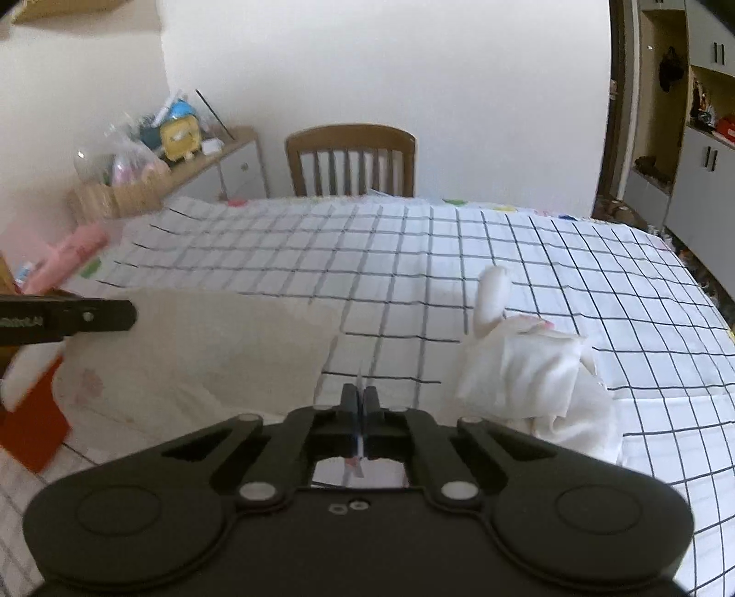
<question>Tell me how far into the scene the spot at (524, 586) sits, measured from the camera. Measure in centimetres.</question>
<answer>3.2 cm</answer>
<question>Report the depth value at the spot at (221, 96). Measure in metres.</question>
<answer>1.020 m</answer>
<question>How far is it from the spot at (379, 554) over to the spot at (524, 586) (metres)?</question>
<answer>0.023 m</answer>
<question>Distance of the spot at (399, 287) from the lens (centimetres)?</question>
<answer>36.2 cm</answer>
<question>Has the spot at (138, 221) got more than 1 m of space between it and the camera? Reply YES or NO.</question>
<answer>NO</answer>
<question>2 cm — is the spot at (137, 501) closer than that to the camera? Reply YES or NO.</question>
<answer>NO</answer>
